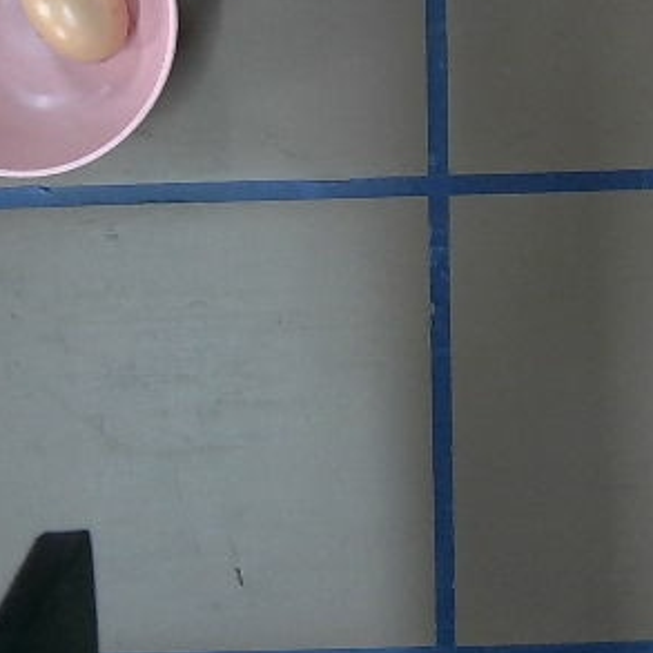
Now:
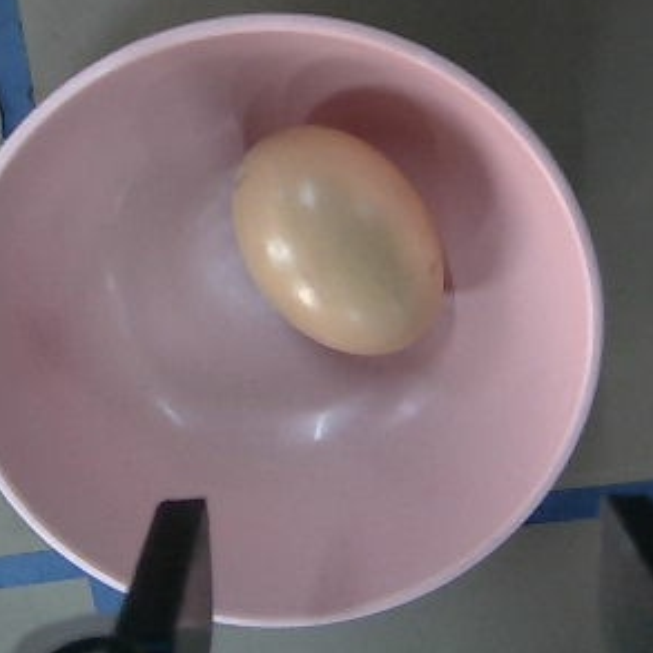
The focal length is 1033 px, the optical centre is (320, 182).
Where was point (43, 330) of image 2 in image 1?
out of view
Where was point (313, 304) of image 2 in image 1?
[50, 22]
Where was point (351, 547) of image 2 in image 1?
[60, 156]
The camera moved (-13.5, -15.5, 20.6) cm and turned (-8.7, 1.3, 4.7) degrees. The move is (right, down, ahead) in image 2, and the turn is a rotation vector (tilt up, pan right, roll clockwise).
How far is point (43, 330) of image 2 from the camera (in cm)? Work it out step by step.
In image 1: out of view, so can't triangulate
Depth ≈ 23.6 cm
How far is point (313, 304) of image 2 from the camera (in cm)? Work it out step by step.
In image 1: (50, 22)
Lens distortion: small
Corrected for the turn = (50, 22) rotated by (8.7, -1.3, -4.7) degrees = (-4, -120)
Disparity in y = -120 − 304 = -424 px
Pixels from centre = -120 − 182 = -302 px
Depth = (focal length × move down − pixels from centre × move ahead) ÷ disparity = (1033 × (-15.5) − (-302) × 20.6) ÷ (-424) = (-16011.5 − (-6221.2)) ÷ (-424) = -9790.3 ÷ (-424) = 23.1 cm
